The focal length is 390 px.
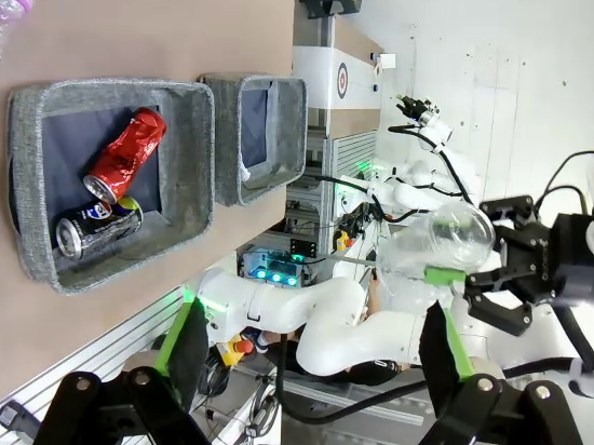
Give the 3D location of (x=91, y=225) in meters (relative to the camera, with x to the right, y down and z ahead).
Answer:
(-0.239, 0.004, 0.415)

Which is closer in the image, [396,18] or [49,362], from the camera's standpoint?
[49,362]

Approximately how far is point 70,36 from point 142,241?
0.300 meters

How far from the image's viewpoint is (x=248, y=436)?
1.117m

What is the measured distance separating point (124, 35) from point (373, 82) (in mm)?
2148

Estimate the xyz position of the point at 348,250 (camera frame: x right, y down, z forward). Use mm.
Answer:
(278, 150, 2116)

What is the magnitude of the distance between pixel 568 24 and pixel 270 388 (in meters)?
3.386

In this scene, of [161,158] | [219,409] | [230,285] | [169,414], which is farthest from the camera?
[219,409]

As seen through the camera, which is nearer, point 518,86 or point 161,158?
point 161,158

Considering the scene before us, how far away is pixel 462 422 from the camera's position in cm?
8.7

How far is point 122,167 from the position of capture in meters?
0.437

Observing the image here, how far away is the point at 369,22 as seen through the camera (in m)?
3.202

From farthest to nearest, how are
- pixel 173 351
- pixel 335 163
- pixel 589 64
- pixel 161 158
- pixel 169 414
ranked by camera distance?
pixel 589 64 → pixel 335 163 → pixel 161 158 → pixel 173 351 → pixel 169 414

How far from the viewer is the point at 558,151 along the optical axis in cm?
282.3

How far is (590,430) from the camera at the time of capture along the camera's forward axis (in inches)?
81.96

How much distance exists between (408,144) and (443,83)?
65.5 cm

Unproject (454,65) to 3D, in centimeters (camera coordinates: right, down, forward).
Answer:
(135.0, -134.2, 300.1)

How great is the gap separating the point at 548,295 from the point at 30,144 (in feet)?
1.592

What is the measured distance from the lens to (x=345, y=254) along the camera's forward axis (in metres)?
2.089

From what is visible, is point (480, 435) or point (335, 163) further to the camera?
point (335, 163)

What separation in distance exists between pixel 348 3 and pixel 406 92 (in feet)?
3.080

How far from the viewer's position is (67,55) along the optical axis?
37.5 centimetres

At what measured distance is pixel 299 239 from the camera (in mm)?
2075
